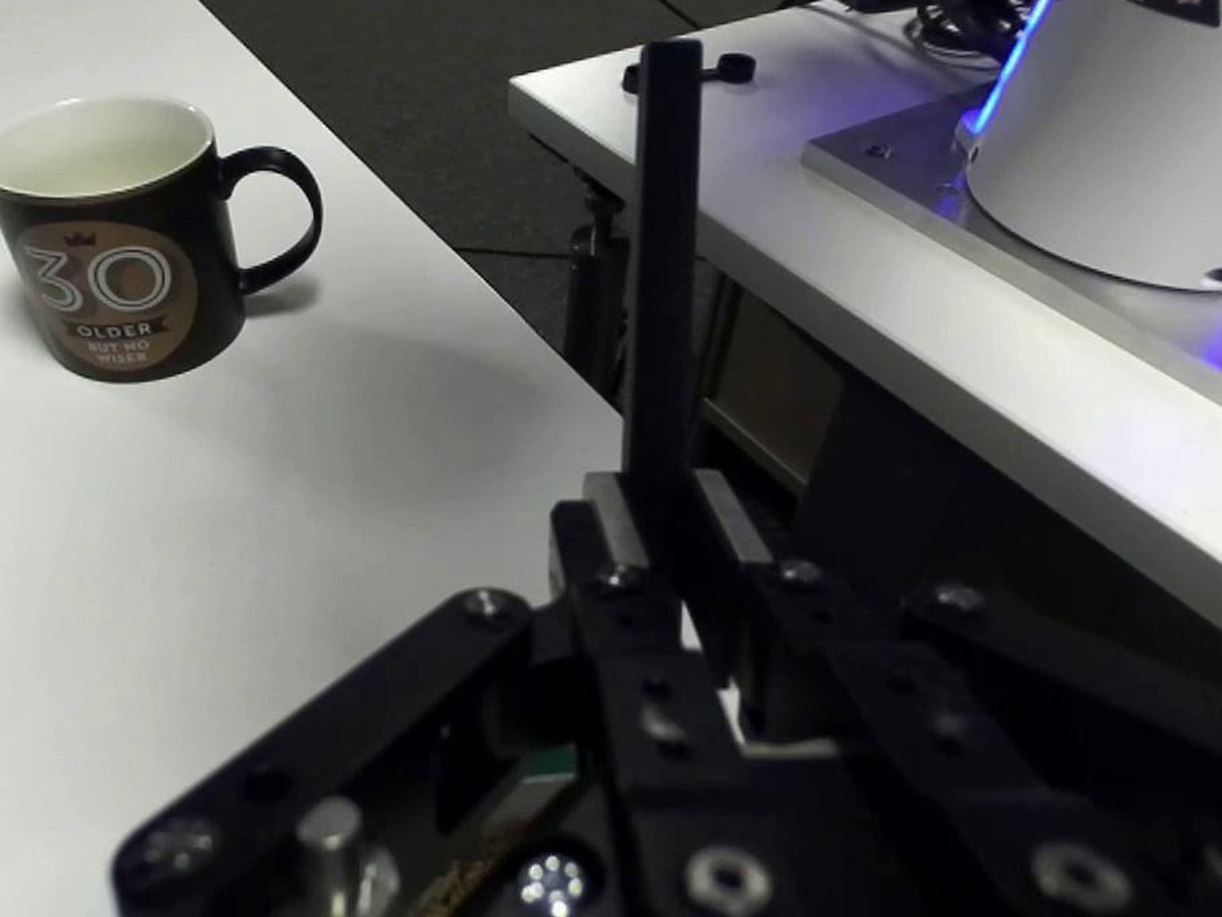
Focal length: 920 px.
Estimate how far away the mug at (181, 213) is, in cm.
36.1
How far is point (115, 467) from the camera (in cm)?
35.6
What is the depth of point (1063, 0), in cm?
39.3
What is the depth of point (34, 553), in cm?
32.5
